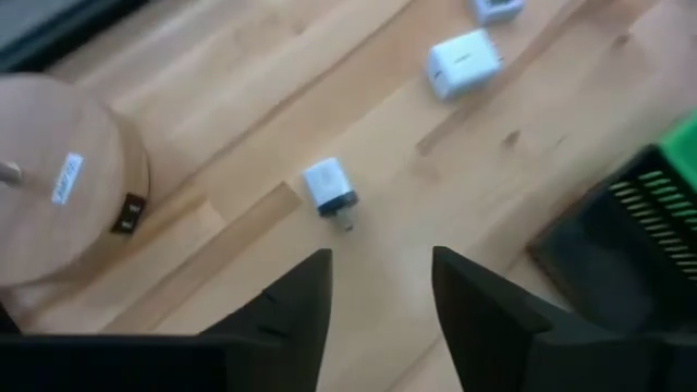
The white cube-shaped plug @ x=463, y=64 relative to the end effector axis, up/down, as seen from the wrist camera, in centimetres? Answer: up: 6.0
Test item: indicate whether the white cube-shaped plug @ x=463, y=64 is located left or right of the gripper. Answer: right
Is the white charger @ x=334, y=196 left or right of the gripper, and by how much, in centimetres? Answer: left: 2.2
